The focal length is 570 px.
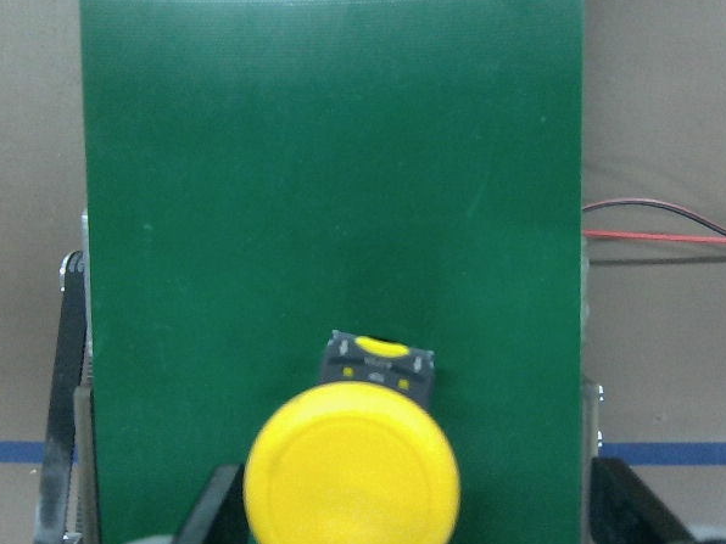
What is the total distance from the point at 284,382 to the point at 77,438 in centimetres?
6.9

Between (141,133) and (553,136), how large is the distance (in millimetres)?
122

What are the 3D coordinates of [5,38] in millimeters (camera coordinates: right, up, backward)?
(-155, 102, -246)

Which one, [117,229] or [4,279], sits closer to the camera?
[117,229]

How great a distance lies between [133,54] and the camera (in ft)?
0.556

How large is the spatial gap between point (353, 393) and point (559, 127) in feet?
0.317

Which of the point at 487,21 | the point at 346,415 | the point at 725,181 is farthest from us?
the point at 725,181

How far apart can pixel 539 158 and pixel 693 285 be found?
0.387ft

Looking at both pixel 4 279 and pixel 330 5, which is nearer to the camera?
pixel 330 5

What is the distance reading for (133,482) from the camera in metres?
0.179

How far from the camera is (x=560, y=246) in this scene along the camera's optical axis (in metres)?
0.166

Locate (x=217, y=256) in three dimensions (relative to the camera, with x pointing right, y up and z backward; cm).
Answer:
(-4.4, 0.5, -17.3)

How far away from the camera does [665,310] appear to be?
23.5 centimetres

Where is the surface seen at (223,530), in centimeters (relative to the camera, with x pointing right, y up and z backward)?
(-3.1, -5.7, -12.5)

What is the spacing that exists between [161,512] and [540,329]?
131 millimetres

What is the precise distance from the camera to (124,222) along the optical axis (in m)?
0.173

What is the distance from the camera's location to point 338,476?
0.429 ft

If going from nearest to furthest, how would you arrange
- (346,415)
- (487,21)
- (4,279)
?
1. (346,415)
2. (487,21)
3. (4,279)

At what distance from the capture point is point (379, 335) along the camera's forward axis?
17.2 centimetres

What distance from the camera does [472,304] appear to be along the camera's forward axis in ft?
0.556

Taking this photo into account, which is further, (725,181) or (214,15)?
(725,181)

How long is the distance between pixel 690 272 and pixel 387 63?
0.158 m

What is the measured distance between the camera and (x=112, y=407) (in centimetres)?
17.7
